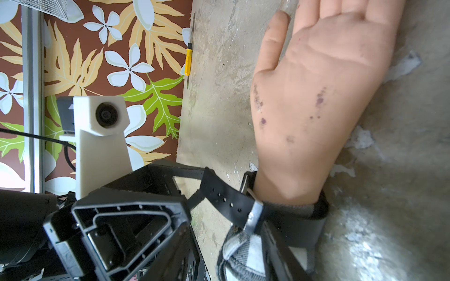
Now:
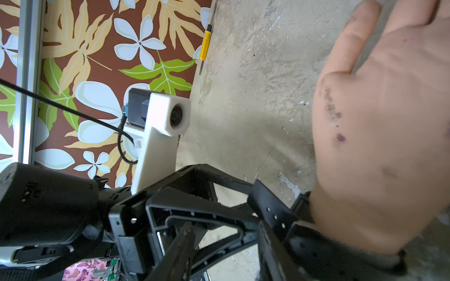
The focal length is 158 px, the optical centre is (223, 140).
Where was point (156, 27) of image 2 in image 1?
[143, 53]
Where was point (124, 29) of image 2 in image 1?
[114, 59]
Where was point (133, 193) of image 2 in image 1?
moved
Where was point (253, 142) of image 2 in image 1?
[230, 141]
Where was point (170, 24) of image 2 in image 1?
[155, 48]
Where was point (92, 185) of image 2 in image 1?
moved
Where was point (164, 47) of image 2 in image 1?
[153, 69]
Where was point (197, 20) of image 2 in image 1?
[179, 40]
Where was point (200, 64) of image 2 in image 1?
[186, 79]
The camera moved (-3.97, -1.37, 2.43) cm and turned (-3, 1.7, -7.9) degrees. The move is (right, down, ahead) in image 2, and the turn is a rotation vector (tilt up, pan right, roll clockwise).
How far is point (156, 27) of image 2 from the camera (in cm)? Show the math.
In image 1: (143, 53)
Lens distortion: small, but non-square pixels can throw off triangulation
Depth ≈ 51.1 cm
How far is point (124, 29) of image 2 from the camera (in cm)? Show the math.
In image 1: (114, 59)
Lens distortion: small, but non-square pixels can throw off triangulation
Depth ≈ 47.8 cm
